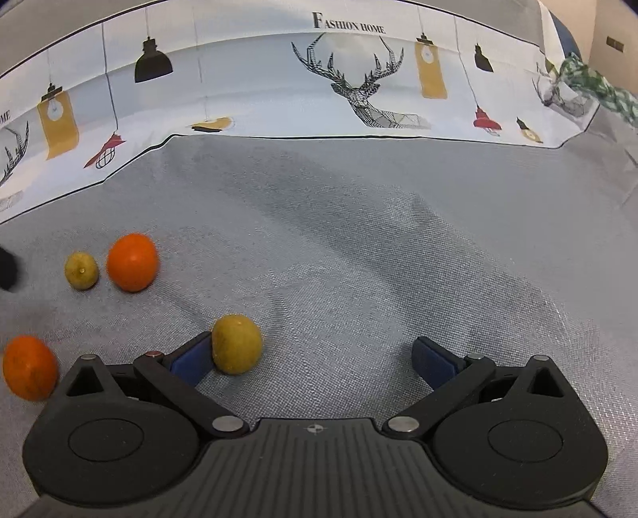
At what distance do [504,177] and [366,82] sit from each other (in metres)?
0.249

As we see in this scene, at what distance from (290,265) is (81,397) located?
0.131 m

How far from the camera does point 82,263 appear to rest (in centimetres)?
15.2

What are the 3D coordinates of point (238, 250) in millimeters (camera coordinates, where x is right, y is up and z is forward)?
(-48, 10, 178)

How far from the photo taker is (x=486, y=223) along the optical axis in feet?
0.695

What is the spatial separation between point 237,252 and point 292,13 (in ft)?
1.199

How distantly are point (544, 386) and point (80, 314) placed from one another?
227 mm

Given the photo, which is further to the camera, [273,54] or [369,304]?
[273,54]

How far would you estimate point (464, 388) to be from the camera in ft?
0.227

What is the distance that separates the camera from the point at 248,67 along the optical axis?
0.333 meters

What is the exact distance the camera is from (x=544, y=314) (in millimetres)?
137

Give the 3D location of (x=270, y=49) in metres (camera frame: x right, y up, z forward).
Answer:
(-0.063, 0.299, 0.326)

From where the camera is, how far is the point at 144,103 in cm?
31.2

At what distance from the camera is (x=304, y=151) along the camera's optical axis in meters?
0.263

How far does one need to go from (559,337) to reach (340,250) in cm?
14.7

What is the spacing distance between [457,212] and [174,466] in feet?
0.783

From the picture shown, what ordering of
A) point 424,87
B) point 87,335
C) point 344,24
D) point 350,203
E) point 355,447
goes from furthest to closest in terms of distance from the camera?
point 424,87
point 344,24
point 350,203
point 87,335
point 355,447

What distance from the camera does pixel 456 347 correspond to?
135 millimetres

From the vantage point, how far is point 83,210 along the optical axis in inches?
8.19

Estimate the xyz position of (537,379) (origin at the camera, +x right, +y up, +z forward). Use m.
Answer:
(0.070, -0.035, 0.071)

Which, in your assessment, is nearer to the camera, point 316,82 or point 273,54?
point 273,54

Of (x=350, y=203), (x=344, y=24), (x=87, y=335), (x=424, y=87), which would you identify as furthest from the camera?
(x=424, y=87)

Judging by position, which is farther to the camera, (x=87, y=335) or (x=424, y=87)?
(x=424, y=87)
